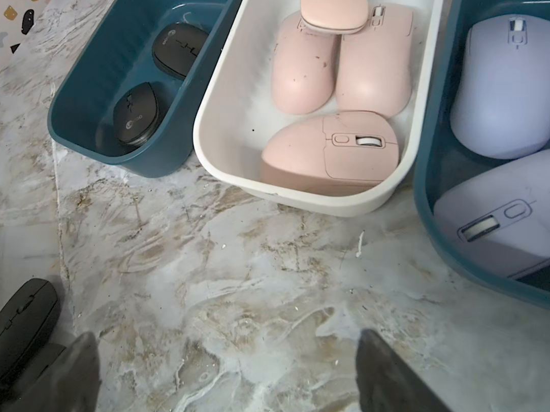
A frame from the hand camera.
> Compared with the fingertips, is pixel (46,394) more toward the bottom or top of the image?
bottom
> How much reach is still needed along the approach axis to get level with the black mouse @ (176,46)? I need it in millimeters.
327
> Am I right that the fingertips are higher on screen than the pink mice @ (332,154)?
no
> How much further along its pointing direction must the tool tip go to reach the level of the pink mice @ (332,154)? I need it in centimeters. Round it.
16
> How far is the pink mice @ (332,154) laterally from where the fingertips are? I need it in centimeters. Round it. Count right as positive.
7
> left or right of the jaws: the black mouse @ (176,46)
left
